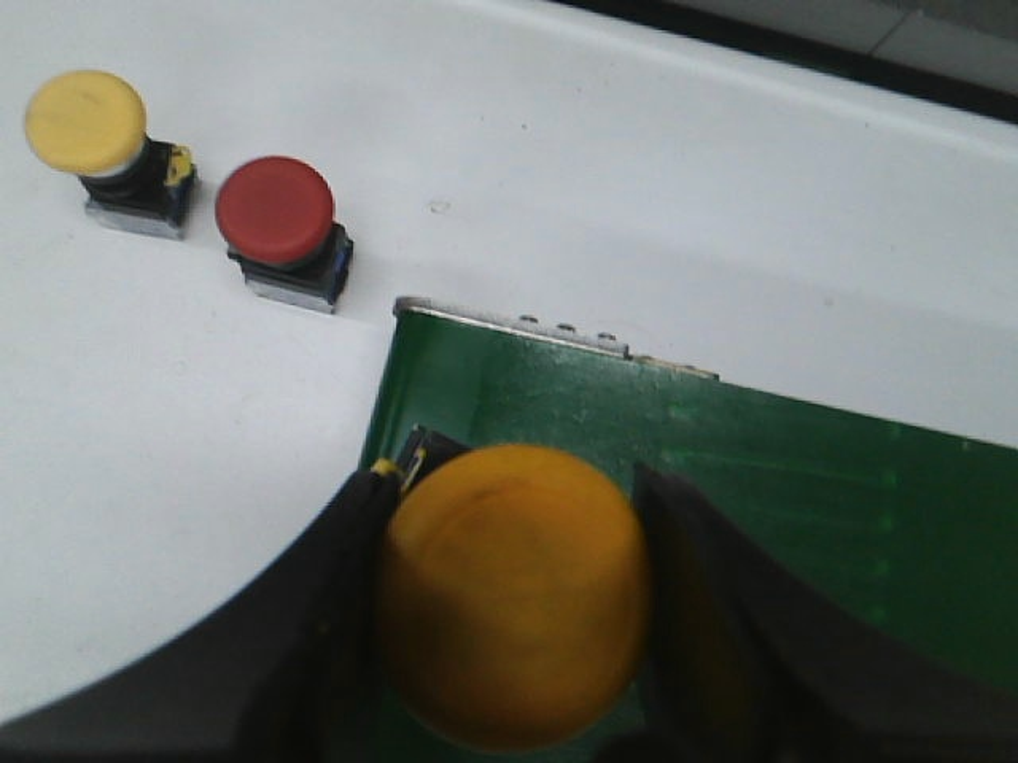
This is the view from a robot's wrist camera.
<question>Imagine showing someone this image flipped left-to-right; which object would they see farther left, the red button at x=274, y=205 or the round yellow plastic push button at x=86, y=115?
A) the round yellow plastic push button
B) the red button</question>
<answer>B)</answer>
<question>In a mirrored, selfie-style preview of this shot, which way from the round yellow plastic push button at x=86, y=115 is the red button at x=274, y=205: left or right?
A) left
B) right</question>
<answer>A)</answer>
